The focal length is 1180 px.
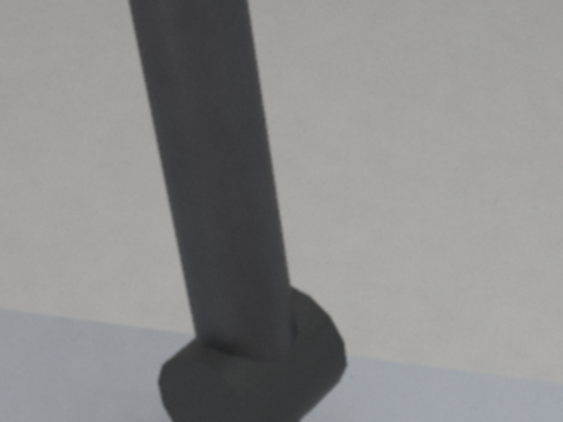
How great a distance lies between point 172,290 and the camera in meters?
2.024

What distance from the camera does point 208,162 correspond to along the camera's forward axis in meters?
0.697

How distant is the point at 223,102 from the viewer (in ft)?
2.232

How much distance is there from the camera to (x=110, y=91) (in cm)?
252.4

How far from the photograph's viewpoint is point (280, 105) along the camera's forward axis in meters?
2.507

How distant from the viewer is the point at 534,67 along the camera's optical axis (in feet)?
8.774

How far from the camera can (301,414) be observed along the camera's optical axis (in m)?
0.802

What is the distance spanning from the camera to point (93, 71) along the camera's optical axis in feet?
8.495

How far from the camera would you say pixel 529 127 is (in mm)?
2477

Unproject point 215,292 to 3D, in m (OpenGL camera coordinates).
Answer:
(-0.042, -0.052, -0.745)

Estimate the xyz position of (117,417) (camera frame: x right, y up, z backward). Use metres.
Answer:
(-0.138, -0.174, -0.989)

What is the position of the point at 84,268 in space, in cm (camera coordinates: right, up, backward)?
(-34.6, -10.1, -206.0)
